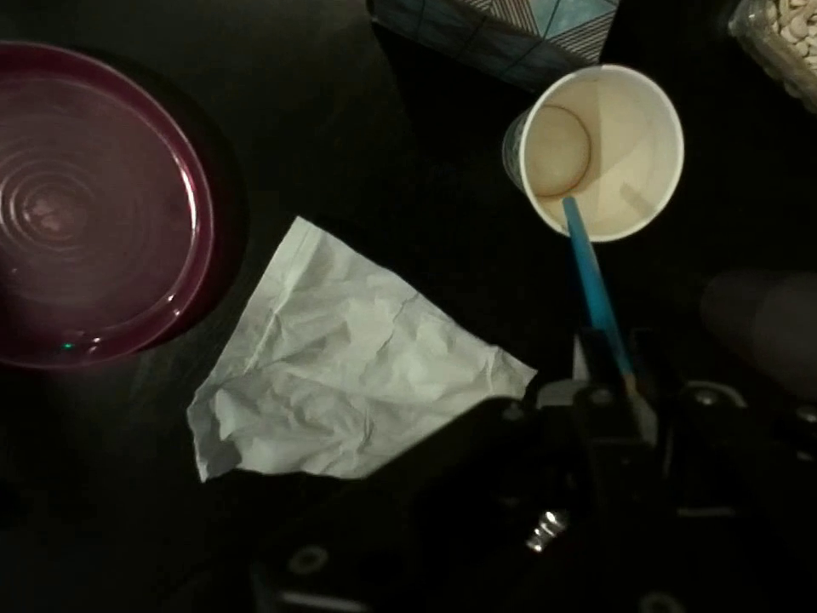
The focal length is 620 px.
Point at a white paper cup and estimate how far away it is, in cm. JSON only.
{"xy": [593, 147], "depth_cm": 39.3}
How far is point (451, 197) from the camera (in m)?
0.418
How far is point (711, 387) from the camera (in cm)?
13.2
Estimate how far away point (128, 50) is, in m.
0.365
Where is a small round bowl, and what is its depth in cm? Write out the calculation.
Position in the image: (82, 207)
Endpoints: (83, 55), (83, 364)
Apparent size = 364 - 55 = 309 px
True size: about 17.8 cm
Depth = focal length * true size / apparent size = 620 * 17.8 / 309 = 35.7 cm
